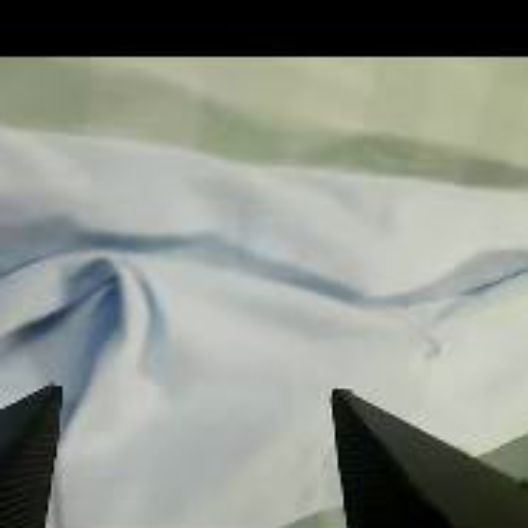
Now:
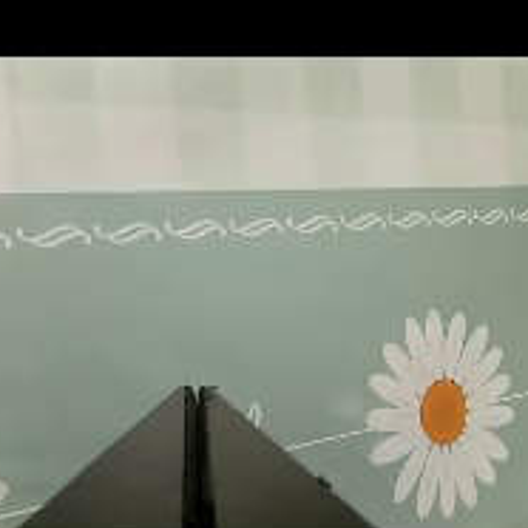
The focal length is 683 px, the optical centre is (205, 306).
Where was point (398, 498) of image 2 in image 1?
out of view
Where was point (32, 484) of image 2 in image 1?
out of view
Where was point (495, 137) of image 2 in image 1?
out of view
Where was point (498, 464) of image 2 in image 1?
out of view
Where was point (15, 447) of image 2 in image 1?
out of view
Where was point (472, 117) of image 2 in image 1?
out of view
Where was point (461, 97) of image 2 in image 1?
out of view
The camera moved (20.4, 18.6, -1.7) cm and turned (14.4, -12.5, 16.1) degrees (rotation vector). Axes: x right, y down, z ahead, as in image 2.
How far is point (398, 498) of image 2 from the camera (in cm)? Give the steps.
In image 1: out of view, so can't triangulate
Depth ≈ 38.6 cm
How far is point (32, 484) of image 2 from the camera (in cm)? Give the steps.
In image 1: out of view, so can't triangulate
Depth ≈ 28.9 cm
